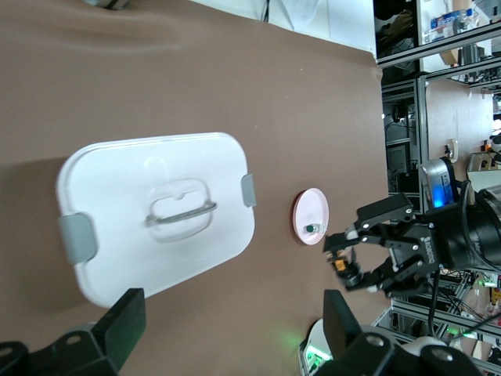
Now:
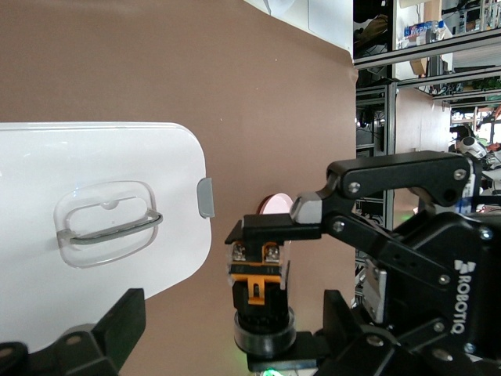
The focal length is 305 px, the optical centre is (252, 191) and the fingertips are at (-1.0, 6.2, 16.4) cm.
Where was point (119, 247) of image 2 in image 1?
[187, 228]
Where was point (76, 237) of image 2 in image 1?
[158, 220]
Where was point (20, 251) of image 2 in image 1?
[125, 229]
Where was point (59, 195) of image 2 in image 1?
[145, 190]
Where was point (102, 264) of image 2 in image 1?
[177, 240]
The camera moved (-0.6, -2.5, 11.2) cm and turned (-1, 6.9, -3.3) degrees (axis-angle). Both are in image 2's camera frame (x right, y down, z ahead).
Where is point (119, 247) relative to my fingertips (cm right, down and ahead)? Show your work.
Same point in image 1: (187, 228)
Lens distortion: small
Without the rotation = (187, 228) rotated by (1, -6.9, 3.3) degrees = (146, 219)
Disparity in y = 219 − 247 = -28 px
Pixels from centre = 219 − 191 = 28 px
Depth = (focal length × move down − pixels from centre × move ahead) / disparity = (305 × (-2.5) − 28 × 11.2) / (-28) = (-762.5 − 313.6) / (-28) = -1076.1 / (-28) = 38.4 cm
Right of the camera ≈ -17.0 cm
Down from the camera ≈ 7.2 cm
From the fingertips = (right, down, depth) − fingertips = (-17.0, 7.2, 38.4) − (-1.0, 6.2, 16.4) = (-16.0, 1.0, 22.0) cm
Between the fingers? no
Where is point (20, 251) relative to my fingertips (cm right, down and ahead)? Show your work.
Same point in image 1: (125, 229)
Lens distortion: small
Without the rotation = (125, 229) rotated by (1, -6.9, 3.3) degrees = (78, 217)
Disparity in x = 78 − 20 = 58 px
Pixels from centre = 78 − 252 = -174 px
Depth = (focal length × move right − pixels from centre × move ahead) / disparity = (305 × (-0.6) − (-174) × 11.2) / 58 = (-183 − (-1948.8)) / 58 = 1765.8 / 58 = 30.4 cm
Right of the camera ≈ -23.5 cm
Down from the camera ≈ 6.1 cm
From the fingertips = (right, down, depth) − fingertips = (-23.5, 6.1, 30.4) − (-1.0, 6.2, 16.4) = (-22.5, -0.1, 14.0) cm
Between the fingers? no
